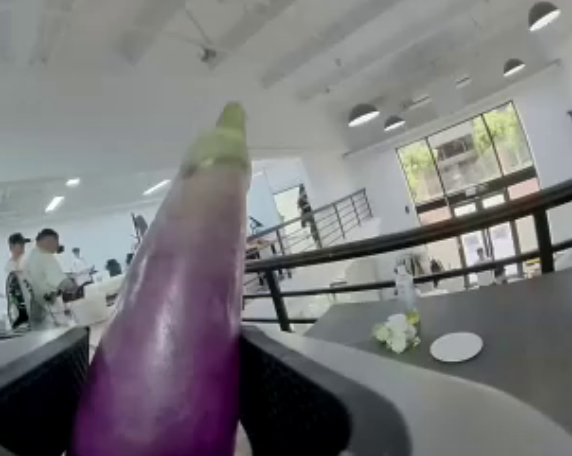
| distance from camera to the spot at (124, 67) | 2.72 m |
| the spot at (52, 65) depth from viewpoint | 1.96 m |
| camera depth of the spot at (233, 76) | 4.46 m |
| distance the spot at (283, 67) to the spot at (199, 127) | 2.09 m |
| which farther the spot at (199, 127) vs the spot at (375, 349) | the spot at (199, 127) |
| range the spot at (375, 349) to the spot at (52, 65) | 3.45 m |
